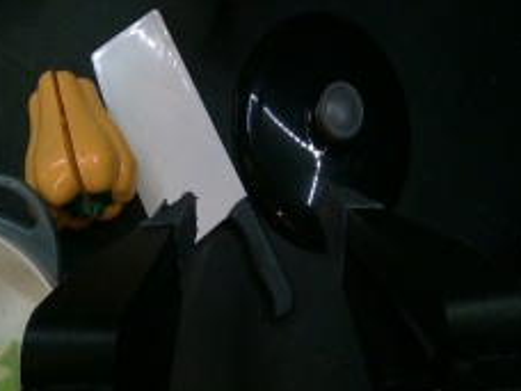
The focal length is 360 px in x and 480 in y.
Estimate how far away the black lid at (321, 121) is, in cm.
21.3
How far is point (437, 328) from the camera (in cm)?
7.3
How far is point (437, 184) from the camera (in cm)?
22.2
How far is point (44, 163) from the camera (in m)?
0.156
